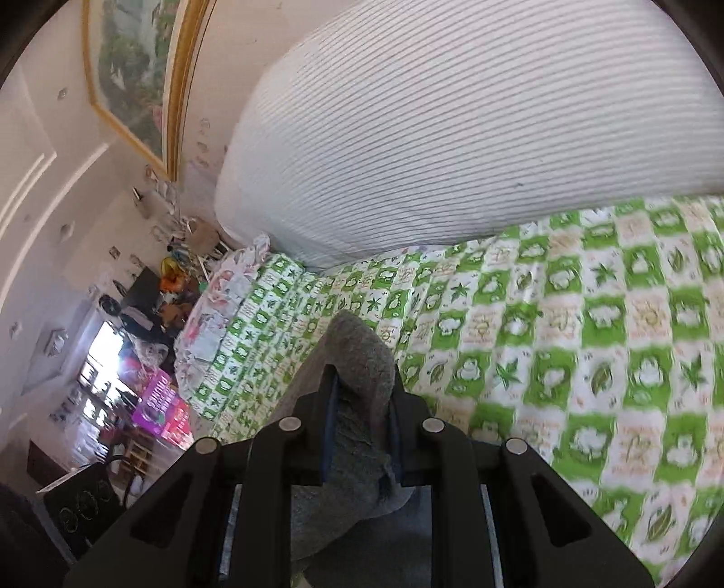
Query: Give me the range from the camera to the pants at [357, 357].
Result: Approx. 11.0 centimeters
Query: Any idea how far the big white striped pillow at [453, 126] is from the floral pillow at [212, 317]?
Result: Approx. 60.0 centimeters
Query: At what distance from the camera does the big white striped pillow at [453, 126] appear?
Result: Approx. 26.2 centimeters
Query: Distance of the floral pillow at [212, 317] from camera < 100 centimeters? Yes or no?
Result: Yes
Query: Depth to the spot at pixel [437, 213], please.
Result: Approx. 38.8 centimeters
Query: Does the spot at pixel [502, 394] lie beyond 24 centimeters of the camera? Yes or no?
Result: No
